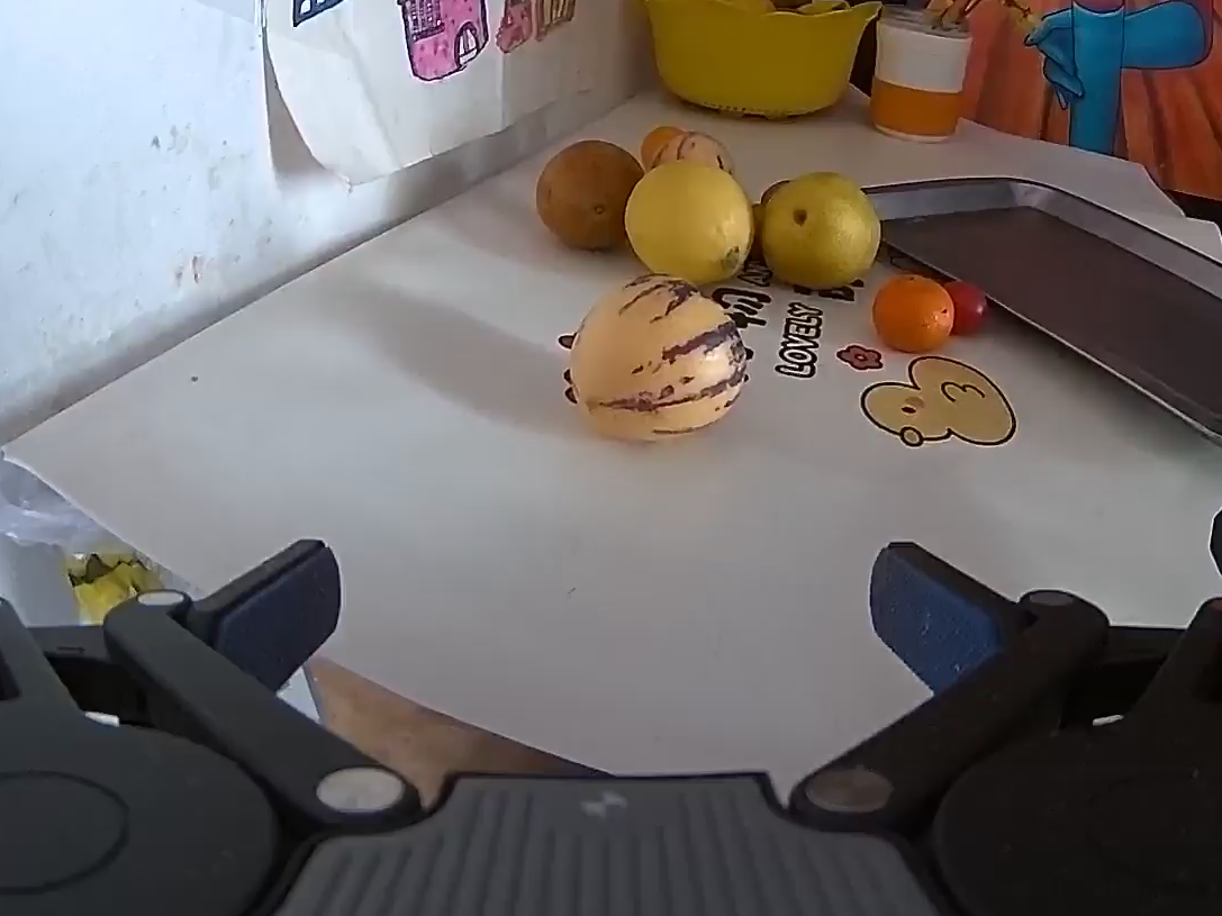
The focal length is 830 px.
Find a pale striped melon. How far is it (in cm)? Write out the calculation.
Position in the image: (657, 355)
Endpoints: (579, 405), (730, 318)
Size in pixels = √((730 − 579)² + (405 − 318)²) = 174 px
Physical size ≈ 5.2 cm
Depth = focal length × physical size / size in pixels = 830 × 5.2 / 174 = 24.8 cm
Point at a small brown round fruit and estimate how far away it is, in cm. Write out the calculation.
Position in the image: (582, 188)
Endpoints: (571, 246), (600, 140)
Size in pixels = √((600 − 571)² + (246 − 140)²) = 110 px
Physical size ≈ 5.4 cm
Depth = focal length × physical size / size in pixels = 830 × 5.4 / 110 = 40.7 cm
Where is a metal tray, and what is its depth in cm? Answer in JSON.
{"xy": [1219, 351], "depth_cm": 32.7}
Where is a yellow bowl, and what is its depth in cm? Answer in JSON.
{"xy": [732, 52], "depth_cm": 61.7}
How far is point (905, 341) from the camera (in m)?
0.319
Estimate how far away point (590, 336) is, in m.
0.248
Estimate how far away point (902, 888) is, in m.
0.047
